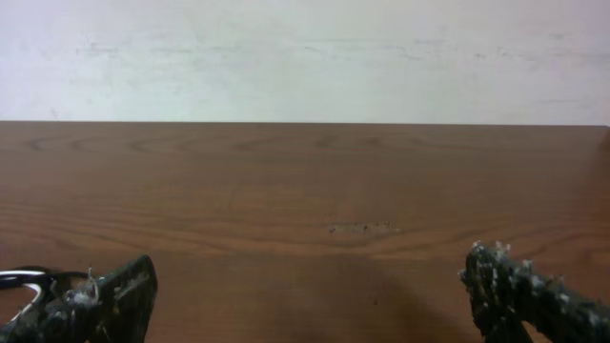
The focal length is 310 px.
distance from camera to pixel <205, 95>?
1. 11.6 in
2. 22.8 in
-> 2.
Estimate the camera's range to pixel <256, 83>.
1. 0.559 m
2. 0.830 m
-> 1.
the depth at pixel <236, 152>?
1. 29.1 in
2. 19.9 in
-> 2.
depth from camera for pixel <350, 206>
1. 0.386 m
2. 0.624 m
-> 1.
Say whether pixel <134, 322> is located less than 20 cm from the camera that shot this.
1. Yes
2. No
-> 1.
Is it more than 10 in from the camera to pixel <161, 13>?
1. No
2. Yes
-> 2.
